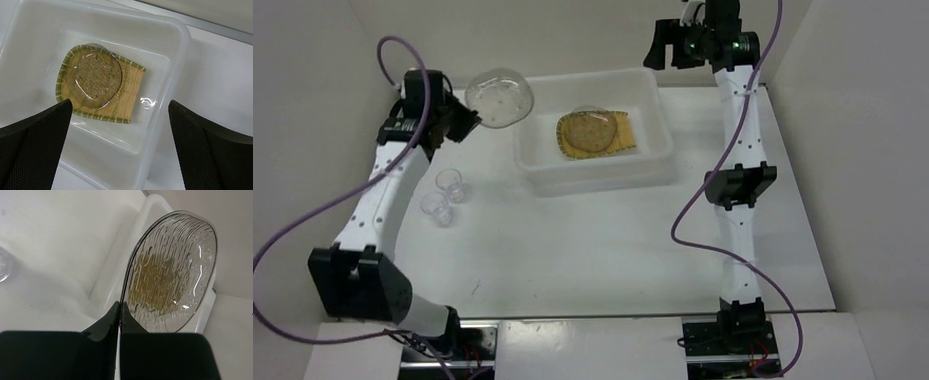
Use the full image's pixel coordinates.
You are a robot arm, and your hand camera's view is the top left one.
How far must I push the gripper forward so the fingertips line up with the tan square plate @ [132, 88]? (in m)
0.163 m

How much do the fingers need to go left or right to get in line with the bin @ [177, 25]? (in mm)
Right 87 mm

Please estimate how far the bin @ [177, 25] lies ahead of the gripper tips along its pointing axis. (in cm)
17.5 cm

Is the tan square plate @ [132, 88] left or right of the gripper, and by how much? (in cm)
Right 1.7 cm

